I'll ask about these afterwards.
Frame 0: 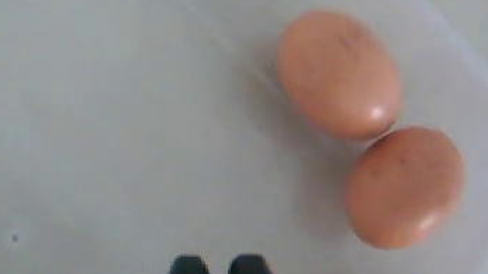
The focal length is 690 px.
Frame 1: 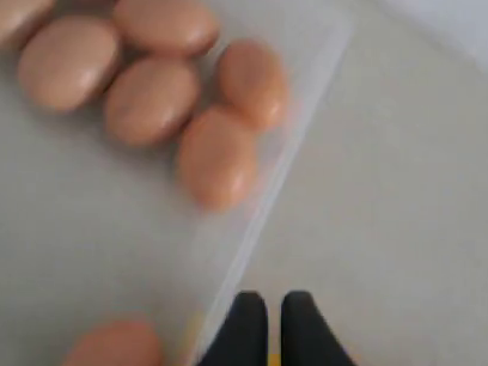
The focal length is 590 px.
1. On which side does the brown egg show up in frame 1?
left
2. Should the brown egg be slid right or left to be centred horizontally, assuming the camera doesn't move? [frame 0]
left
